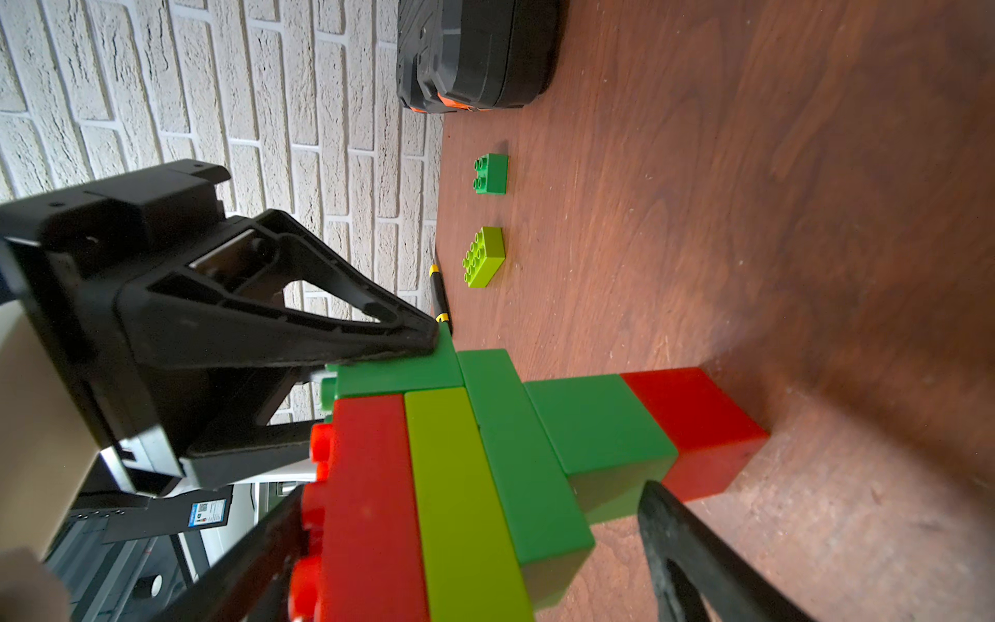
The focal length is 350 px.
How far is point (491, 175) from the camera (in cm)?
30.5
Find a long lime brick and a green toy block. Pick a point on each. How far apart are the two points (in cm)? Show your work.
Long lime brick: pixel (474, 581), depth ≈ 6.7 cm
Green toy block: pixel (547, 525), depth ≈ 7.8 cm
Gap across the image ≈ 1.6 cm
Depth gap = 7.8 − 6.7 = 1.1 cm
Straight-line distance = √(gap across the image² + depth gap²) = √(1.6² + 1.1²) = 1.9 cm
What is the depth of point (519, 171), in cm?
28.1
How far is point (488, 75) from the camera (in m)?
0.22
